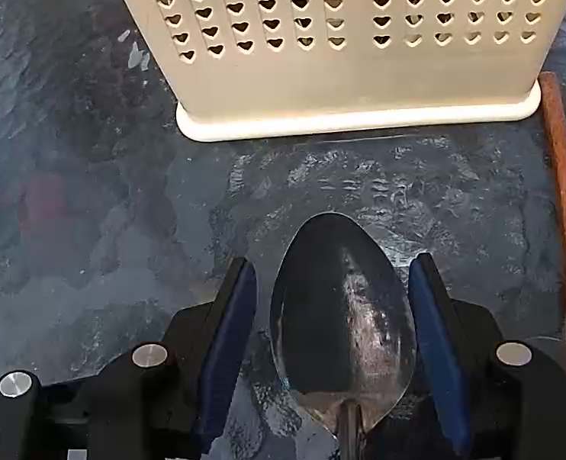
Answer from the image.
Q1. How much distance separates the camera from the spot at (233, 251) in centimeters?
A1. 14.7 cm

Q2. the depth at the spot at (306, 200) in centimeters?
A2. 15.0 cm

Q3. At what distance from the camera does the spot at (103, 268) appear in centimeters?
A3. 15.1 cm

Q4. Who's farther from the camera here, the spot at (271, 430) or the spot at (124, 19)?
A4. the spot at (124, 19)

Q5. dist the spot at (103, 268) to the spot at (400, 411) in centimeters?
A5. 10.3 cm

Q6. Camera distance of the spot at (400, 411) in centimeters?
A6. 11.8 cm

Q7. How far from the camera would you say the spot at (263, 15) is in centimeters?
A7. 11.7 cm

